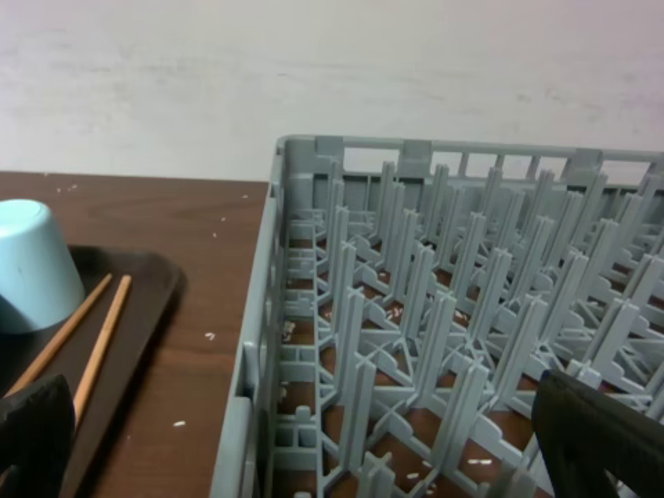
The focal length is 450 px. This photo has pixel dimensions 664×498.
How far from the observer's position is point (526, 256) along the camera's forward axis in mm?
417

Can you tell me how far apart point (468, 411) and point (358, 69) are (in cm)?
43.1

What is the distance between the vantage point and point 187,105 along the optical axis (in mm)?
561

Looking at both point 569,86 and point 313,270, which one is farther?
point 569,86

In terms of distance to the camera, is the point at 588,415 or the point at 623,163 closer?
the point at 588,415

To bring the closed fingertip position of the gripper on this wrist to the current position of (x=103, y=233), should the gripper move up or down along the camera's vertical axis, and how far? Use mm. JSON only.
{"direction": "up", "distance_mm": 52}

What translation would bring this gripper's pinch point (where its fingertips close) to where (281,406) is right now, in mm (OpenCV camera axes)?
(-27, 66, 192)

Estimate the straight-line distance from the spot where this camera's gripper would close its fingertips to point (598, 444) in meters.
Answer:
0.053

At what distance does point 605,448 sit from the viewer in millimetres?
73

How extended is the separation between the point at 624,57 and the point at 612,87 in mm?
35

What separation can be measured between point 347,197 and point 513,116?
0.824 feet

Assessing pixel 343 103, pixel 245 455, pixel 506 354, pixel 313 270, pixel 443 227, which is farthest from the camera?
pixel 343 103

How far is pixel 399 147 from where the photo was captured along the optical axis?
486 millimetres

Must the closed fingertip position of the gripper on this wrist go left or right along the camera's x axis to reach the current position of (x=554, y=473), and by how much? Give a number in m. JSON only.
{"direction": "right", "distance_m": 0.047}

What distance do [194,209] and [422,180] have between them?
270 mm

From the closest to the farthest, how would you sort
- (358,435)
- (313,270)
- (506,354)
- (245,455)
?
(245,455) < (358,435) < (506,354) < (313,270)

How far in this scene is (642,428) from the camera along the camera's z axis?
0.070 metres

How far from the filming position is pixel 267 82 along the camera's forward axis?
1.808 feet

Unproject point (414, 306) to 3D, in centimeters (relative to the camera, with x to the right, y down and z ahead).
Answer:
(6.0, 4.2, 33.4)

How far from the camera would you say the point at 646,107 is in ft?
1.920

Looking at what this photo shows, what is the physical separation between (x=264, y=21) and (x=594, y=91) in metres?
0.414

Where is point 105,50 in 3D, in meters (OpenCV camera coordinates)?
(-0.274, -0.241, 0.524)

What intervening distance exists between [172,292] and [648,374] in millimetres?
375

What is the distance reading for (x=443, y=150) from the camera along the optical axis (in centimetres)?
48.9

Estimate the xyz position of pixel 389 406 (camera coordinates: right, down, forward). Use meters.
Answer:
(0.037, 0.102, 0.293)

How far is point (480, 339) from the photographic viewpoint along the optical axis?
33.3 cm

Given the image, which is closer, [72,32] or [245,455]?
[245,455]
